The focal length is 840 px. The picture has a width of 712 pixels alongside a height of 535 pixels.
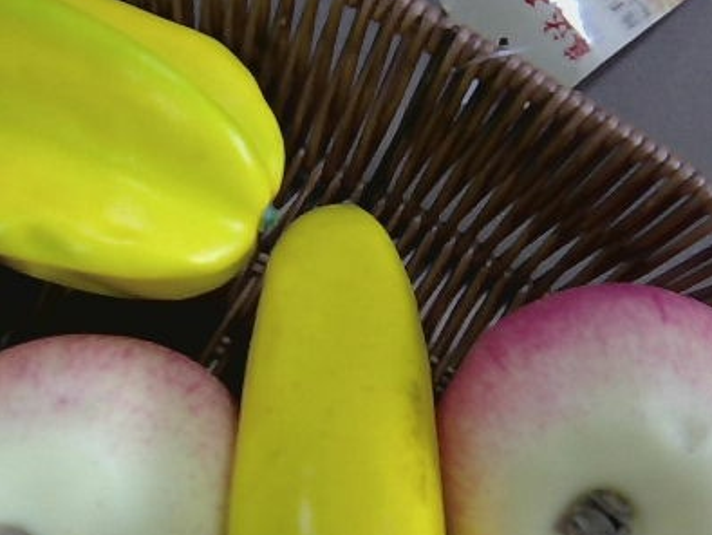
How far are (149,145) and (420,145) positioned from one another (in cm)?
7.3

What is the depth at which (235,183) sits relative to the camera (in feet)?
0.561

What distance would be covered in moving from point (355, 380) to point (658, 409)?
55 millimetres

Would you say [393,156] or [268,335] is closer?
[268,335]

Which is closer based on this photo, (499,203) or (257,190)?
(257,190)

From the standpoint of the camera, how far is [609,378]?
0.498 feet

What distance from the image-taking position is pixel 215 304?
222 mm

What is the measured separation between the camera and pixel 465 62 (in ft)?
0.628

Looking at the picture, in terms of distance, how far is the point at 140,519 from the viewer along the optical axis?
148mm

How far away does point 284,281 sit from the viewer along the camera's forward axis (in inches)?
7.03

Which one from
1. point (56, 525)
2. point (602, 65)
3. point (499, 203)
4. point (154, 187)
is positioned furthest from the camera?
point (602, 65)

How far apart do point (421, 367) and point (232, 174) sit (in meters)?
0.055

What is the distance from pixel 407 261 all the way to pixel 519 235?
0.030 metres

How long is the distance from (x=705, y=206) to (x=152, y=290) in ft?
0.406

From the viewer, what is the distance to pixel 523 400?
0.512 feet

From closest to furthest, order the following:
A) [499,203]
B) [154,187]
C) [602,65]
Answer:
1. [154,187]
2. [499,203]
3. [602,65]

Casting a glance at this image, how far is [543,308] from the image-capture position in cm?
17.5

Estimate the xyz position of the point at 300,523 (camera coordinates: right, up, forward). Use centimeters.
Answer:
(-0.9, -4.4, 14.1)

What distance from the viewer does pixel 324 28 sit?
20.0 cm

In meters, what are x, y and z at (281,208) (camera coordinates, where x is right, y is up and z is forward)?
(-0.020, 0.016, 0.225)

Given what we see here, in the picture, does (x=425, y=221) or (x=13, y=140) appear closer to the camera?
(x=13, y=140)

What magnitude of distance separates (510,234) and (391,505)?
9.6cm

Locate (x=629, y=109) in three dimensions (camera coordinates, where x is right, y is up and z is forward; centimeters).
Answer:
(7.6, 4.4, 23.7)
